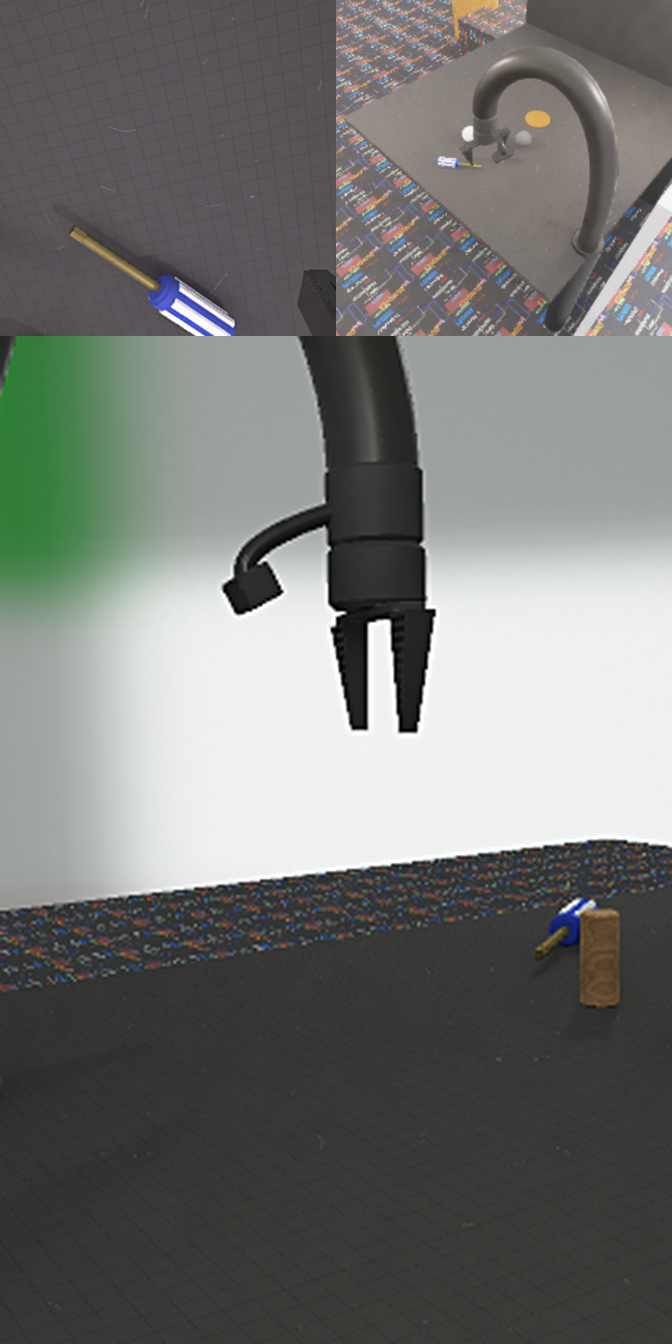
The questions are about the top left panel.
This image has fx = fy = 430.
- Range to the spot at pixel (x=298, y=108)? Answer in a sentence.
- It's about 0.274 m away.
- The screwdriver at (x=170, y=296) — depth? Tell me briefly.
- Looks like 0.309 m.
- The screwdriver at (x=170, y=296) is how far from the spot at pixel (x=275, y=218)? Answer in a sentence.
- It comes to 0.091 m.
